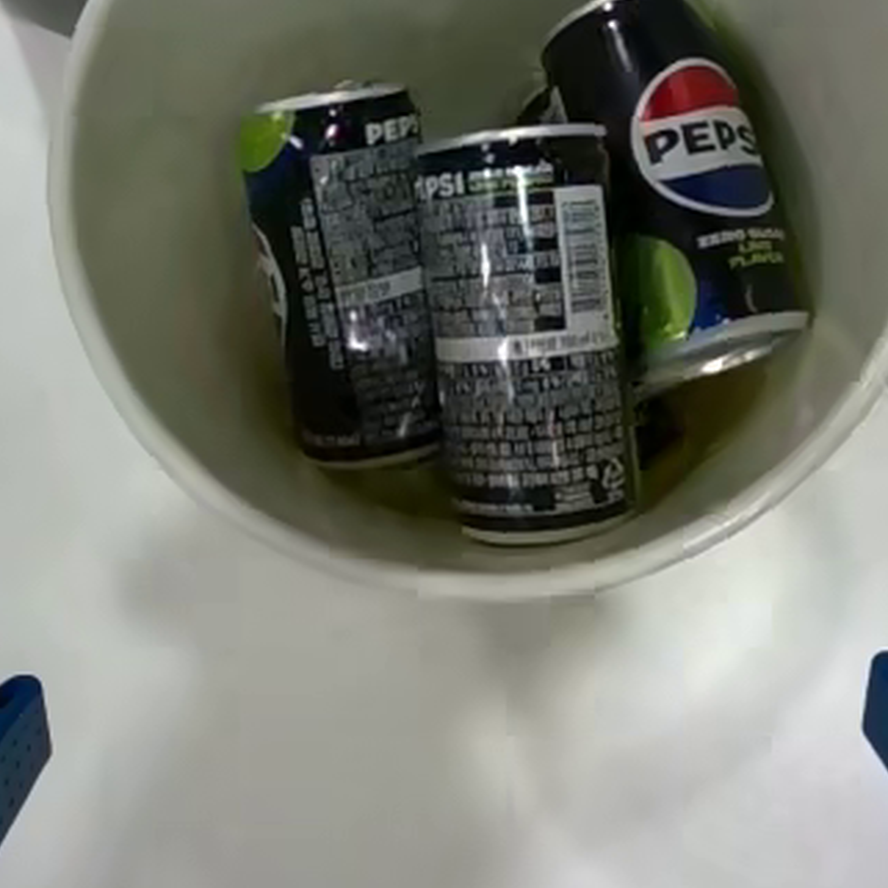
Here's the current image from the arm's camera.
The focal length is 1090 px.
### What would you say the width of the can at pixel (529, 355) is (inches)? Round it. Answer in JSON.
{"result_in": 2}

